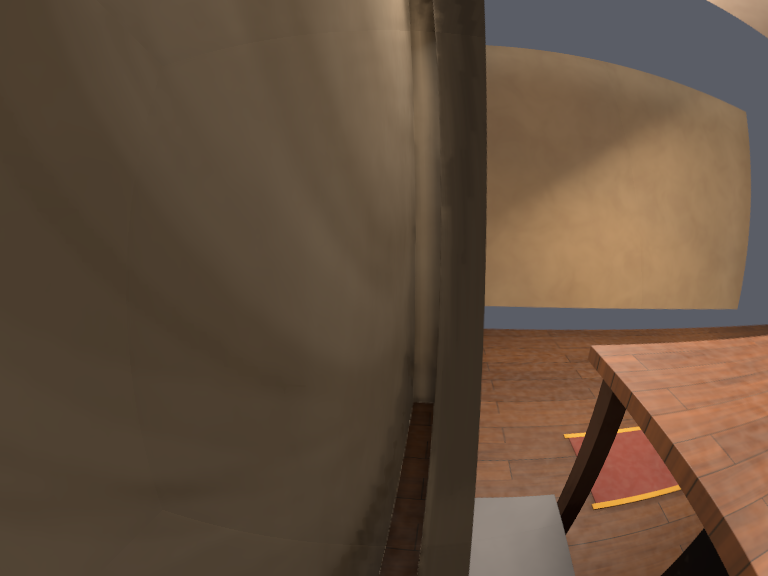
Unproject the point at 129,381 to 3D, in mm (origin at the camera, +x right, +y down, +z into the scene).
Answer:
(-103, 38, 101)

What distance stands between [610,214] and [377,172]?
336.4 centimetres

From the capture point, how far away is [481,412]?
5.260 feet

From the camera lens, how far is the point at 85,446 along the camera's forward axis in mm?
73

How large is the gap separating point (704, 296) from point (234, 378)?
4960 millimetres

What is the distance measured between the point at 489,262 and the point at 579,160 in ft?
4.836

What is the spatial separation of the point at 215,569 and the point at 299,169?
0.303 metres

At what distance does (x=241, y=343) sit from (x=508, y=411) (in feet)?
5.610

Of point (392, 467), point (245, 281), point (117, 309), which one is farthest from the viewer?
point (392, 467)

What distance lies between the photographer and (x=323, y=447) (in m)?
0.332

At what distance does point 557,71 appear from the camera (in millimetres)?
2568

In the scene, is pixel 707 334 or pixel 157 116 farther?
pixel 707 334

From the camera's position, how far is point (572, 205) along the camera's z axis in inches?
115.01

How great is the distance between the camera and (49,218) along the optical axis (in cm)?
6.4

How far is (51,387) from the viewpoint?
2.52 inches

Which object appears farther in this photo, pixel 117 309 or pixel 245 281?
pixel 245 281

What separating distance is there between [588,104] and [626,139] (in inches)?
22.40

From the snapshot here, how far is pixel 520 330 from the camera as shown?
8.751ft

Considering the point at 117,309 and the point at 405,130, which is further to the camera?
the point at 405,130

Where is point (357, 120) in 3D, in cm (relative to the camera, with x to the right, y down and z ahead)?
(-3.8, -24.3, 43.3)

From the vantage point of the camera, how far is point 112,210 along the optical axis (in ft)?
0.301

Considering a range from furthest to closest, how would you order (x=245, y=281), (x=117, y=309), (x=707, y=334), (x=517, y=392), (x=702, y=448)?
(x=707, y=334)
(x=517, y=392)
(x=702, y=448)
(x=245, y=281)
(x=117, y=309)

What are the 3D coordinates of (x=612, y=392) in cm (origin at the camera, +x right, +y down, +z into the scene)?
(51.3, 23.5, 58.7)
